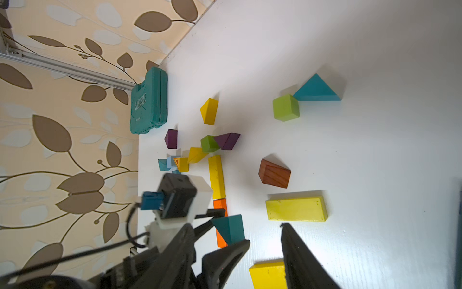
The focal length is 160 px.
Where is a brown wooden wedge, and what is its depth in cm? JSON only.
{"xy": [274, 174], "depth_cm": 26.1}
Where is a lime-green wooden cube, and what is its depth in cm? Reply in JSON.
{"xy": [286, 107], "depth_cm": 24.1}
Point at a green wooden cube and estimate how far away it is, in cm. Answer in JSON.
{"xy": [208, 144], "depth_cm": 36.2}
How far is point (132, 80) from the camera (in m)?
0.777
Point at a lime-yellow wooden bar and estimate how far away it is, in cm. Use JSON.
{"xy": [296, 209], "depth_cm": 24.0}
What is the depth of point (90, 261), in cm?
65.3
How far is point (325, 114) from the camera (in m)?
0.233
